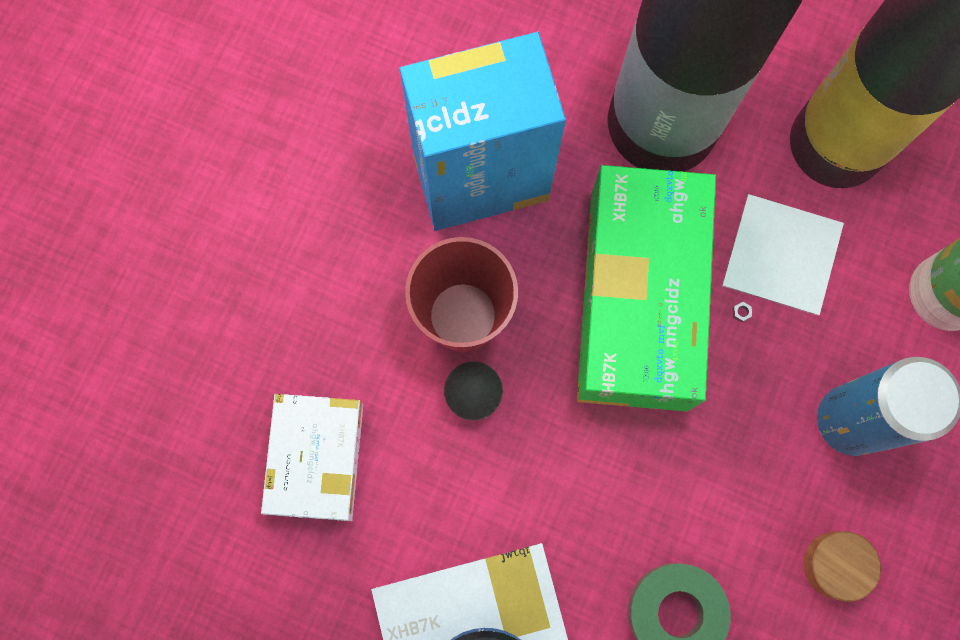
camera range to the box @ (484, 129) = 68.3 cm
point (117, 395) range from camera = 81.9 cm
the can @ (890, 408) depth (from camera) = 68.5 cm
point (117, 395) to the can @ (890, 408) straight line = 54.2 cm
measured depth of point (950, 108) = 86.6 cm
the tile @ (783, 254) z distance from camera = 83.9 cm
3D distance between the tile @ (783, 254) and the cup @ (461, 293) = 24.7 cm
